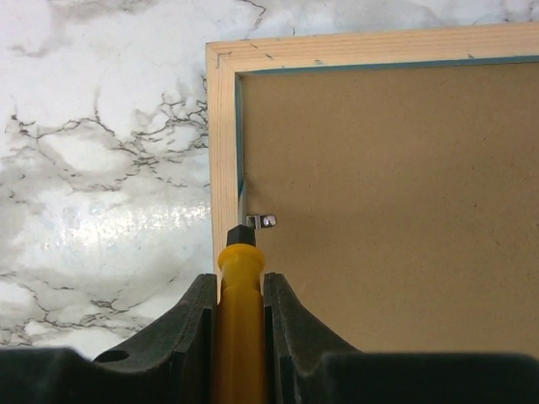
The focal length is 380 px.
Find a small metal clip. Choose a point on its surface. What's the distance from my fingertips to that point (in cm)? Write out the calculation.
Where the fingertips would meet: at (244, 282), depth ≈ 14.9 cm
Small metal clip: at (267, 220), depth ≈ 20.2 cm
Forward = object depth − fingertip depth = 20.2 − 14.9 = 5.3 cm
Right of the fingertips ≈ 1.0 cm
Down from the fingertips ≈ -2.6 cm
Straight-line distance = √(forward² + right² + down²) = √(5.3² + 1.0² + (-2.6)²) = 6.0 cm
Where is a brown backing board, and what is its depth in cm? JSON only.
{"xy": [412, 184], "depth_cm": 19.1}
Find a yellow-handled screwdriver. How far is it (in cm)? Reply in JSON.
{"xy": [239, 403], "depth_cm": 8.9}
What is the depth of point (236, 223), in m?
0.198
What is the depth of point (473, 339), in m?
0.200
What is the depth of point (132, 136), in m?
0.216
